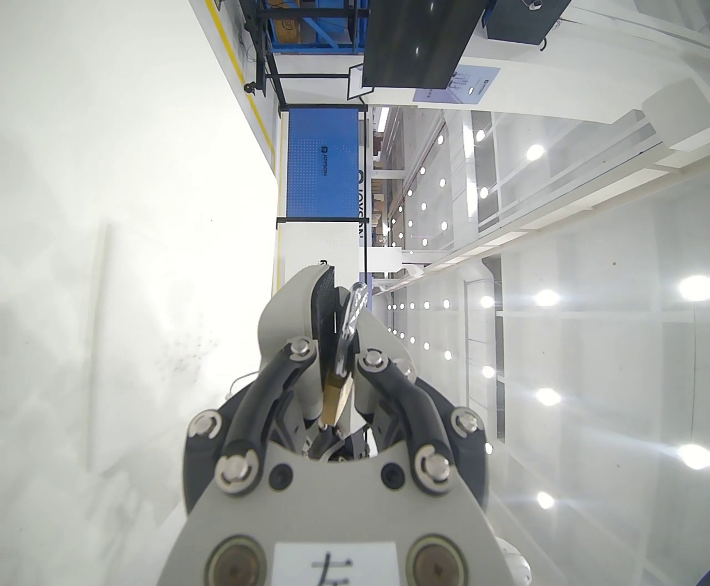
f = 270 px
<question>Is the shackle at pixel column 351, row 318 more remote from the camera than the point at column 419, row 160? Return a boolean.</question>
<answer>False</answer>
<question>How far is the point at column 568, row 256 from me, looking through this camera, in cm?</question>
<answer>Close to 385.0 centimetres.</answer>
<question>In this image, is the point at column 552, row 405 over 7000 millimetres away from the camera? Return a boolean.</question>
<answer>False</answer>
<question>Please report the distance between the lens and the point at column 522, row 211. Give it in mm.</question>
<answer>Its depth is about 4240 millimetres.</answer>
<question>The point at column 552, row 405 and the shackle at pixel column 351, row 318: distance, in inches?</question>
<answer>approx 205.5 inches</answer>
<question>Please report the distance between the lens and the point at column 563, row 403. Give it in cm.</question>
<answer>Somewhere near 374.8 centimetres.</answer>
